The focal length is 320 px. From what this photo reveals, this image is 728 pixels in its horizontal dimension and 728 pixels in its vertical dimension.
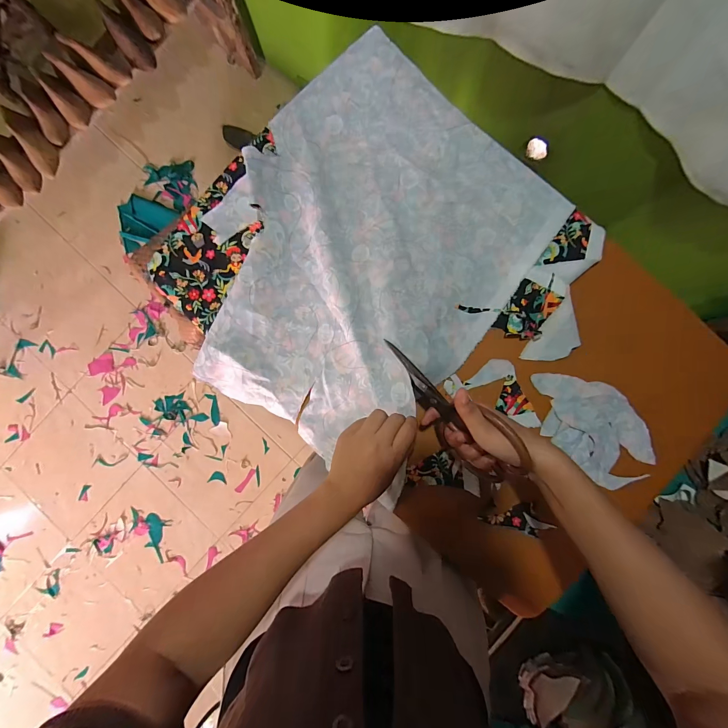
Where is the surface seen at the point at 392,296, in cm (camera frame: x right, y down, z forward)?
(3.6, -8.7, 41.2)

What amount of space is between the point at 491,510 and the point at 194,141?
149.8 cm

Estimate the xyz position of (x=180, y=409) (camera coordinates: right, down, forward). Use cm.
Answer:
(-67.5, 16.9, 117.5)

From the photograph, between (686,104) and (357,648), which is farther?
(686,104)

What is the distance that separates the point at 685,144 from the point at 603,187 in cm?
15.8

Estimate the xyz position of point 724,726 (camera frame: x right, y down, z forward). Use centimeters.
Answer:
(23.2, 23.3, 20.5)

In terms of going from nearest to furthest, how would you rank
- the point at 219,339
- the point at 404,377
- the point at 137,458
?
1. the point at 404,377
2. the point at 219,339
3. the point at 137,458

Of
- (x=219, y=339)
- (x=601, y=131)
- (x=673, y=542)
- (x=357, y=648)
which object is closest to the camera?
(x=357, y=648)

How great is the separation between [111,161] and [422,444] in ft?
5.011

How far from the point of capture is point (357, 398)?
417 millimetres

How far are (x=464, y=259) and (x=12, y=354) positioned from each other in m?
1.628

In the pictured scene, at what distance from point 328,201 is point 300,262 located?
93 millimetres

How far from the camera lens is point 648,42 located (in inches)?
18.13

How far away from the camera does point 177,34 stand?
110.7 centimetres

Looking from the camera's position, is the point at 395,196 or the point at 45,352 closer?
the point at 395,196

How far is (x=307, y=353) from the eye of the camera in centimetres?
44.3

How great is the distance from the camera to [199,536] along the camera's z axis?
3.753 feet

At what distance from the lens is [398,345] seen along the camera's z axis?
39.0 cm

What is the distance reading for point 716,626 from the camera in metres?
0.230

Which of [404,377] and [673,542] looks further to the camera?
[673,542]

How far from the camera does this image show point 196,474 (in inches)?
45.80

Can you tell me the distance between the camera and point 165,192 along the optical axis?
1.181 metres

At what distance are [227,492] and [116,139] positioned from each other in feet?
4.434
